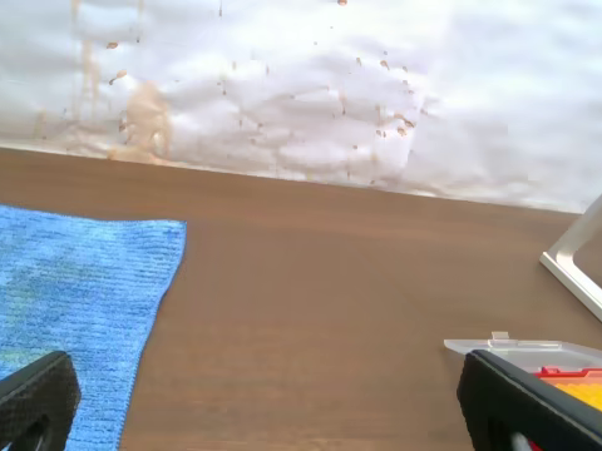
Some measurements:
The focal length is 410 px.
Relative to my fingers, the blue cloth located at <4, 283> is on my left.
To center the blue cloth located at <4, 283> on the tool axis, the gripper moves 9.1in left and 4.8in down.
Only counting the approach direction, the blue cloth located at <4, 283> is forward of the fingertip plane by 7.9in.
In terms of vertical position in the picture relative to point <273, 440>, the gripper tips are further up.
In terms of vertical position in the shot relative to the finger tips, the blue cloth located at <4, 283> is further up.
